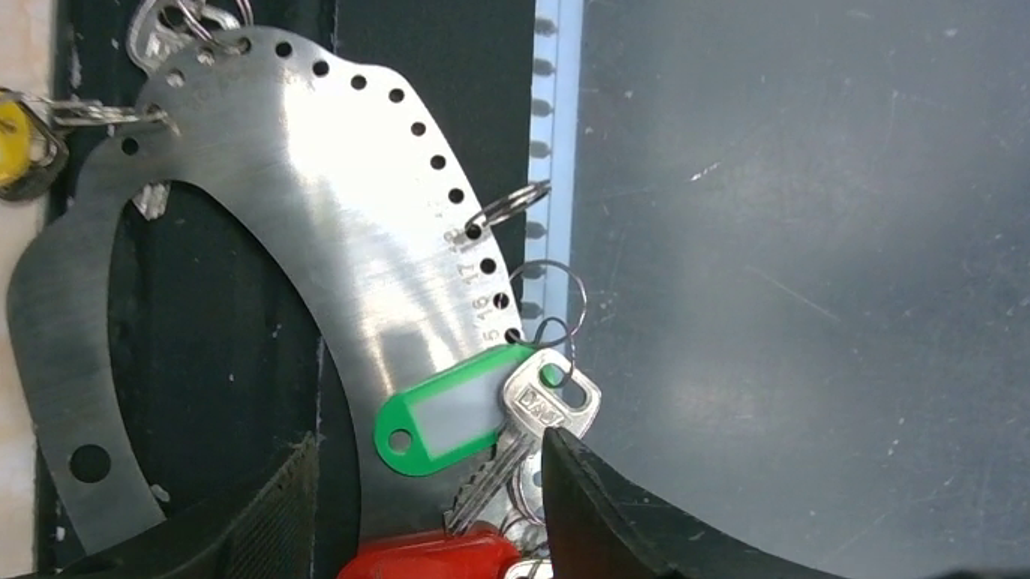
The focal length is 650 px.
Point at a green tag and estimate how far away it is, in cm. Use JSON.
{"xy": [438, 420], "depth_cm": 16.4}
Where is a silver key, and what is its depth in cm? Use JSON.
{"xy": [522, 401], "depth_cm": 16.7}
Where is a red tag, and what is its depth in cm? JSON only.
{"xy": [420, 578], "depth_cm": 16.2}
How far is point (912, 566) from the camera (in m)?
0.211
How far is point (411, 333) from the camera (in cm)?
16.5
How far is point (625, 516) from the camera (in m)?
0.097
